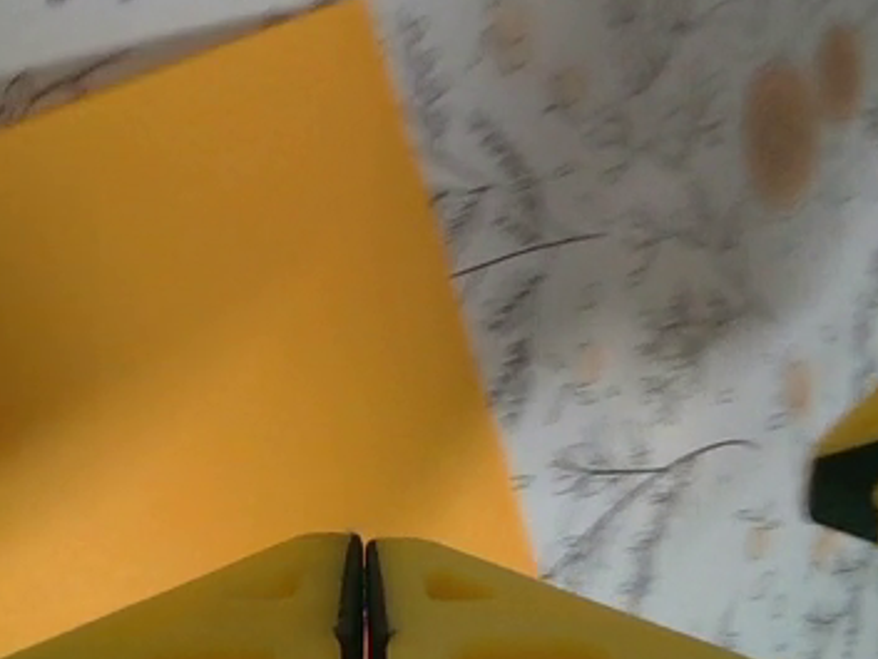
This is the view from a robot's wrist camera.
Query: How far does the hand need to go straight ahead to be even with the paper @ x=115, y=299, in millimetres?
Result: Roughly 39 mm.
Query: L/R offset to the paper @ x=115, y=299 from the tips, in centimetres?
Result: It comes to 3.2 cm to the left.
